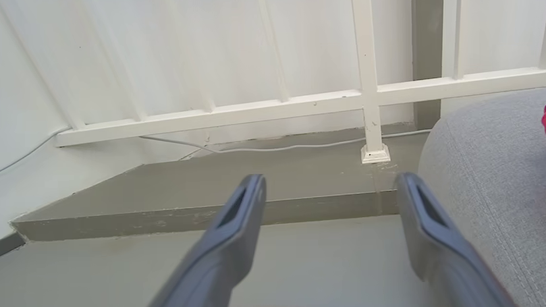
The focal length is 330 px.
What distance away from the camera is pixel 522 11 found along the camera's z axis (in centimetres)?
78.5

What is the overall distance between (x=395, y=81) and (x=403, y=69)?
0.044 m

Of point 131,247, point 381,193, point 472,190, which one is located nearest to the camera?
point 472,190

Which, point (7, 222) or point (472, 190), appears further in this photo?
point (7, 222)

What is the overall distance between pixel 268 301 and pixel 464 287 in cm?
63.7

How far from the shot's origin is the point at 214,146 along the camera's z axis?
3.760 feet

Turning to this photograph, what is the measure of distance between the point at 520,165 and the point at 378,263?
0.408m

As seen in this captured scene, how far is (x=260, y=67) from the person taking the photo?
3.396 ft

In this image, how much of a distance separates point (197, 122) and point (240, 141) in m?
0.290

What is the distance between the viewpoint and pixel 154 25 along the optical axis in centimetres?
101.6

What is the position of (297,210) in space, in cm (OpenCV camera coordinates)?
(6.1, 13.9, 79.2)

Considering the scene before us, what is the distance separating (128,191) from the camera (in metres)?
0.997

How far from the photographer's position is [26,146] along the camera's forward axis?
952 mm

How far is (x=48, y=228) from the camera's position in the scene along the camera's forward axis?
0.984 m

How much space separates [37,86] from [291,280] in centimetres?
81.3

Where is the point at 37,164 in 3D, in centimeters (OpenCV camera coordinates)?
(-64.3, 3.2, 98.2)

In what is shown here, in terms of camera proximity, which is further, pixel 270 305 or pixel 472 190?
pixel 270 305

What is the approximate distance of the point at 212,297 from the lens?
0.243 feet

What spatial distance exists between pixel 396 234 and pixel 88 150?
0.900 metres

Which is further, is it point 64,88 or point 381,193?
point 64,88

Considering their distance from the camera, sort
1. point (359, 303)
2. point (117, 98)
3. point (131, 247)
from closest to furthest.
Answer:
point (359, 303) < point (131, 247) < point (117, 98)

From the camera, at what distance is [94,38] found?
0.906m

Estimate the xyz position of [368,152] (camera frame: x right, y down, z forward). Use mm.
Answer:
(250, -2, 827)
